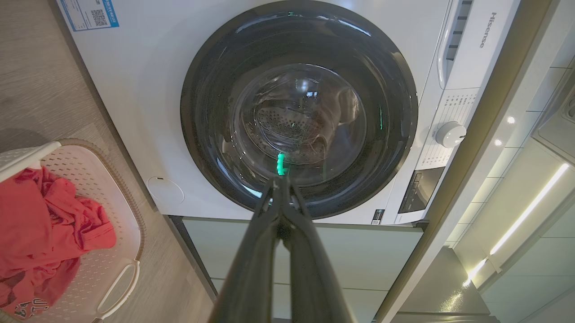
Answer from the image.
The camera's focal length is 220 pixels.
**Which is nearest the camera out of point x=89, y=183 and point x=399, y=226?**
Point x=89, y=183.

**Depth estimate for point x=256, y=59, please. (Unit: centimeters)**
About 39.9 cm.

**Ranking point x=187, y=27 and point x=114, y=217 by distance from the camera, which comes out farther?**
Point x=114, y=217.

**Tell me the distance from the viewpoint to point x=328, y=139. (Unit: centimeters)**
About 50.1 cm.

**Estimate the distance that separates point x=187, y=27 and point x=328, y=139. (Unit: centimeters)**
About 35.2 cm.

